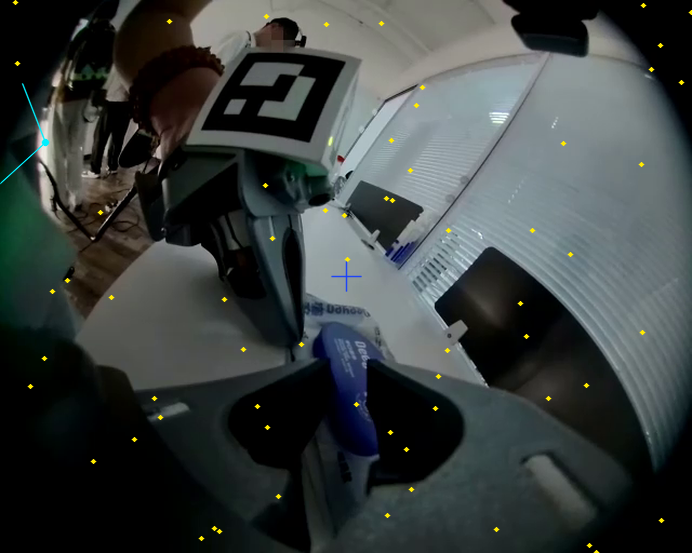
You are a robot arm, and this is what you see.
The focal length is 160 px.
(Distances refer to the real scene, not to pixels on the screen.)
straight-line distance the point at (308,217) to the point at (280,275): 42.4 centimeters
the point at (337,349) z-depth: 11.9 centimeters
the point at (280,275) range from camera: 11.6 centimeters
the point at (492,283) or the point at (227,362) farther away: The point at (492,283)
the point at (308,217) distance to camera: 49.0 centimeters
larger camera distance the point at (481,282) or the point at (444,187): The point at (444,187)
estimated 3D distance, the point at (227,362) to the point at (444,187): 77.1 centimeters
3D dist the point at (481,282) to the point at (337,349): 41.0 centimeters
